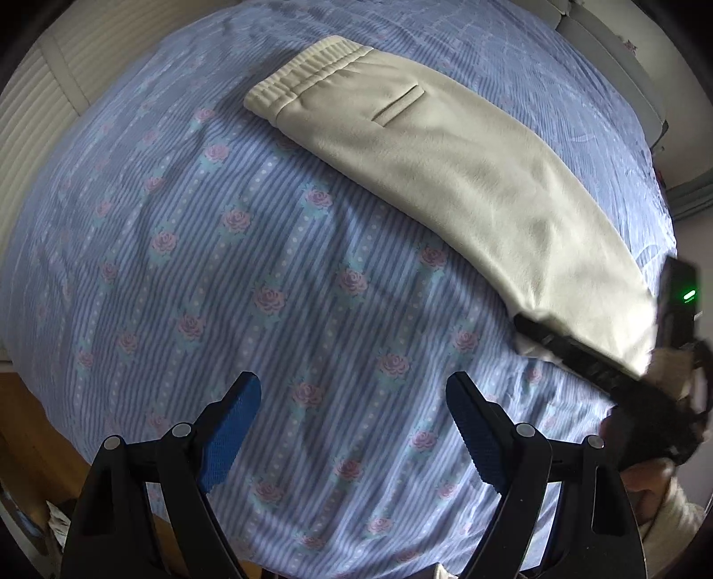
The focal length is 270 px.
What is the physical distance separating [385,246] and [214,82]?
0.271m

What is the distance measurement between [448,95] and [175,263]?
31.2 cm

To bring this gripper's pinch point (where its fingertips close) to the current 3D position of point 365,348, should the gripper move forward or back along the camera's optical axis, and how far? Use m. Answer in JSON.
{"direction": "forward", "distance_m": 0.068}

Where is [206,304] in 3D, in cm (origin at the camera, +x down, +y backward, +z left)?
(0.3, -18.7, 10.9)

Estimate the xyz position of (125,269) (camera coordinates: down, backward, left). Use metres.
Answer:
(-0.027, -0.178, 0.196)

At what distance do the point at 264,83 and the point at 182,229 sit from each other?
0.163 m

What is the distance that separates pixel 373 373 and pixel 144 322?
189 millimetres

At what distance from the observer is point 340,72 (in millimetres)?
204

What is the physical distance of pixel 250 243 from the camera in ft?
0.645

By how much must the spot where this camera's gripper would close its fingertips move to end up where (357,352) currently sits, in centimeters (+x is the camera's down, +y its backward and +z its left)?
(0.3, -6.7, -0.4)

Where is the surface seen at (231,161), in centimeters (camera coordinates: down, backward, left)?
(-12.3, -20.4, 10.5)

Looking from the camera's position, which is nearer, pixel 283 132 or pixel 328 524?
pixel 328 524

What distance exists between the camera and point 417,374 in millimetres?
200

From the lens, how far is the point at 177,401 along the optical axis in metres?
0.175

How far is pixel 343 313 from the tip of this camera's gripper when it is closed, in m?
0.074

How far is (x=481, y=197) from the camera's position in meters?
0.204

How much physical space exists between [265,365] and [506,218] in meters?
0.234

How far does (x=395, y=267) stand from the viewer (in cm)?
20.7

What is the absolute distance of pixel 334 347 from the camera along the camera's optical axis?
195mm

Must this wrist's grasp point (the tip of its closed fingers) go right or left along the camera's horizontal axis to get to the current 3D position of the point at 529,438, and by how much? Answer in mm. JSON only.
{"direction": "right", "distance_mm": 53}

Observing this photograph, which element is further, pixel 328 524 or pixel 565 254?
pixel 565 254

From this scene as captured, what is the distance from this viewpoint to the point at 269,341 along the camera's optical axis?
19.1cm

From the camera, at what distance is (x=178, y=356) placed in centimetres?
18.0

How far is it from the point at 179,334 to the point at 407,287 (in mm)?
181
